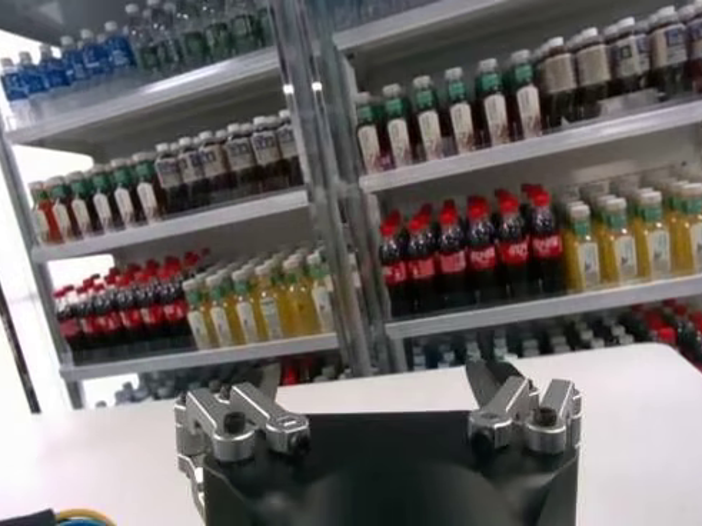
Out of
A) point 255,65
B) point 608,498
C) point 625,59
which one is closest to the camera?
point 608,498

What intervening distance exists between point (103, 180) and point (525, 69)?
44.05 inches

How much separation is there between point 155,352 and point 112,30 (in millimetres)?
872

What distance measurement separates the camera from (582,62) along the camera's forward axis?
39.16 inches

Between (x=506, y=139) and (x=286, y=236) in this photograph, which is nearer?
(x=506, y=139)

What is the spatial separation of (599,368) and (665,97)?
2.403 feet

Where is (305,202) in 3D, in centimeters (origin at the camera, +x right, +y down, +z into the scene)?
(-11.2, -14.8, 116.7)

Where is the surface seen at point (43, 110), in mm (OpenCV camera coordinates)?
(-880, -435, 1373)

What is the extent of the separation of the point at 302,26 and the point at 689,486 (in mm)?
990

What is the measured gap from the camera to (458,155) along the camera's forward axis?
1093mm

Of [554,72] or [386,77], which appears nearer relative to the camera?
[554,72]

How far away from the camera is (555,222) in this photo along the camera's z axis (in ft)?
3.479

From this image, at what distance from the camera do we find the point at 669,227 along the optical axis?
0.985 meters

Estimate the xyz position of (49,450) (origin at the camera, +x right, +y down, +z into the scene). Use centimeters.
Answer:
(-43.2, 26.9, 68.1)

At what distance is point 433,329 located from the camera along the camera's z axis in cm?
111.3

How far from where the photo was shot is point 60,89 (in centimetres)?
134.6

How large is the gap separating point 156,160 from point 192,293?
364 millimetres

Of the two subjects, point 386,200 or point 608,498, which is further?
point 386,200

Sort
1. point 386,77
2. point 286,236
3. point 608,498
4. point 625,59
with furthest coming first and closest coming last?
point 286,236 > point 386,77 > point 625,59 > point 608,498

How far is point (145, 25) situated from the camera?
124.3 centimetres

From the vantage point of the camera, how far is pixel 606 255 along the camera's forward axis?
1.019 m

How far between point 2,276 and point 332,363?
178.2 centimetres

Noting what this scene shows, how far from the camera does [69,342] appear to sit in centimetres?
139.3
